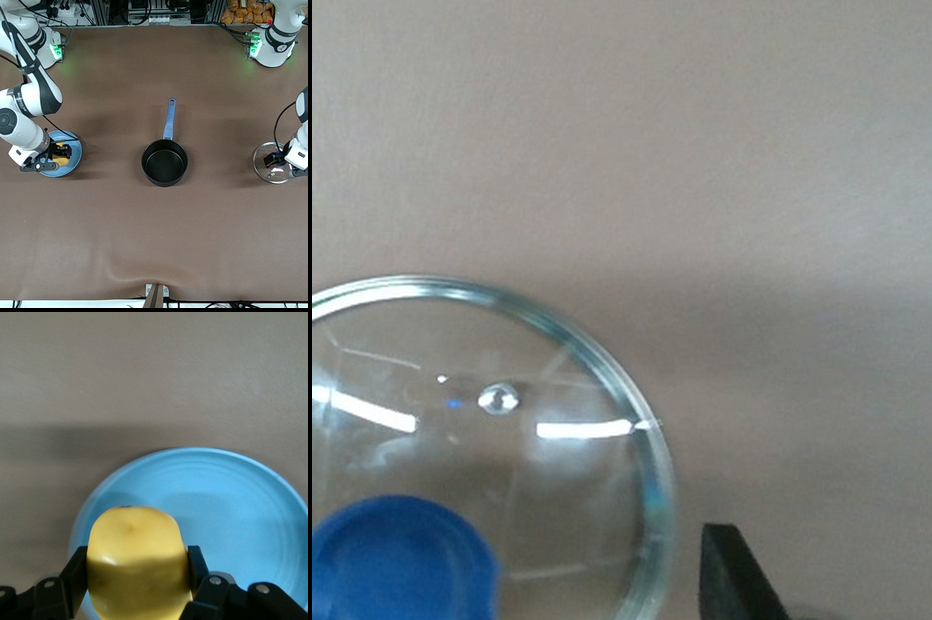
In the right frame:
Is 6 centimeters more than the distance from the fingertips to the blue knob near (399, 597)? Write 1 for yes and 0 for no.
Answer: 1
